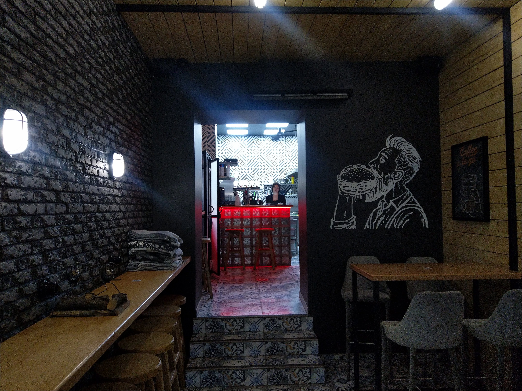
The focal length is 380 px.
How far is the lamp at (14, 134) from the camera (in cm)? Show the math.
Endpoints: (13, 109), (13, 154)
True size ≈ 17.6 cm
Size in the image = 154 - 109 = 45 px
Depth = focal length × true size / size in the image = 380 × 17.6 / 45 = 148.6 cm
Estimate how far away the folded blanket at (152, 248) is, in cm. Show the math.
Endpoints: (129, 245), (175, 248)
True size ≈ 39.2 cm
Size in the image = √((175 - 129)² + (248 - 245)²) = 46 px
Depth = focal length × true size / size in the image = 380 × 39.2 / 46 = 323.8 cm
